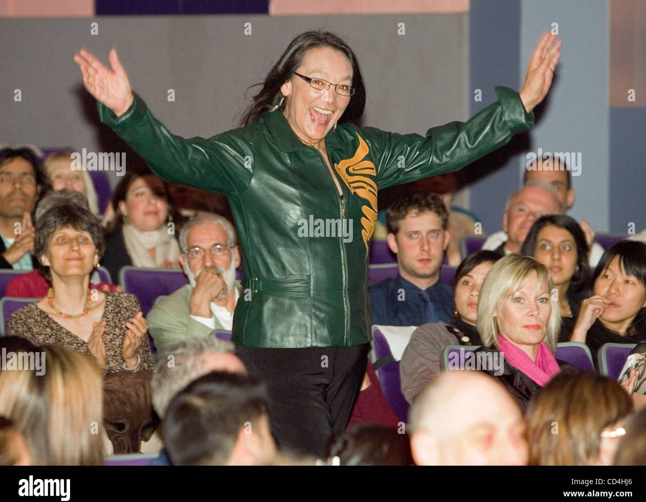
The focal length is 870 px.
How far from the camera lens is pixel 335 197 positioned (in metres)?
2.15

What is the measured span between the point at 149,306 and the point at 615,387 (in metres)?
2.32

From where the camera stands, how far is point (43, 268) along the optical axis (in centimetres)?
330

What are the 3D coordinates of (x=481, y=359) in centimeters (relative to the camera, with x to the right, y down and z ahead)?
(46, 32, 254)

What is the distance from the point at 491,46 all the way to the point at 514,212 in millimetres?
1390

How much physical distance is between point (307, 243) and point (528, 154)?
2.83 meters

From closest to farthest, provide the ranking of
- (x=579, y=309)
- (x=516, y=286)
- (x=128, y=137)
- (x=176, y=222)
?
(x=128, y=137) → (x=516, y=286) → (x=579, y=309) → (x=176, y=222)

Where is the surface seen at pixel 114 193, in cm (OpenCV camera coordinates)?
(-104, -29, 432)

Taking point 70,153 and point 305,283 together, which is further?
point 70,153

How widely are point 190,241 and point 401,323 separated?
94 centimetres

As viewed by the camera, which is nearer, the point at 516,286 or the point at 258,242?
the point at 258,242

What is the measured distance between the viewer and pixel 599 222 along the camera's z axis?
4.72 m

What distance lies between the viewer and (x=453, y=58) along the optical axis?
572 cm

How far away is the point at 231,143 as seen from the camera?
7.01ft

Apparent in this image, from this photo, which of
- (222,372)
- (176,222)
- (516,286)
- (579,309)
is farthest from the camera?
(176,222)

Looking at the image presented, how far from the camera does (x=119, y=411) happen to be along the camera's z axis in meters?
2.76

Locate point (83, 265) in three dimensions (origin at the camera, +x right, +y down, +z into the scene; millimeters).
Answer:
(-898, 56, 3248)

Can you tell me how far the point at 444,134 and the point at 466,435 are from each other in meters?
1.05

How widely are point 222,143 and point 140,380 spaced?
44.1 inches

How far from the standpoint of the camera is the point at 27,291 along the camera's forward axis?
11.5 ft

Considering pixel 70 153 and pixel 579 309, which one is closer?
pixel 579 309

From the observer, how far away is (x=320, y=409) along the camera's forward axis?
2.05 meters

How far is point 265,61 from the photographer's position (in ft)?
18.7
